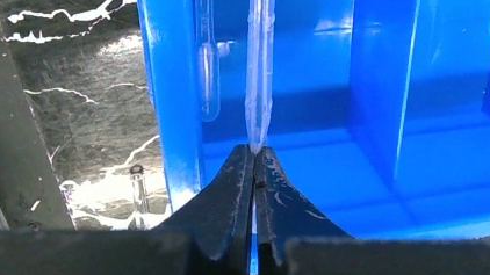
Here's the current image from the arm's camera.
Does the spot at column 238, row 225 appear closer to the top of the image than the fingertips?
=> no
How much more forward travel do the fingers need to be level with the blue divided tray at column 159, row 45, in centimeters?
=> 1.0
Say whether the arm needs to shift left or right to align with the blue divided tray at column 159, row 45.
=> left
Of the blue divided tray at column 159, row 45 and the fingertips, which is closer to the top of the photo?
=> the blue divided tray at column 159, row 45
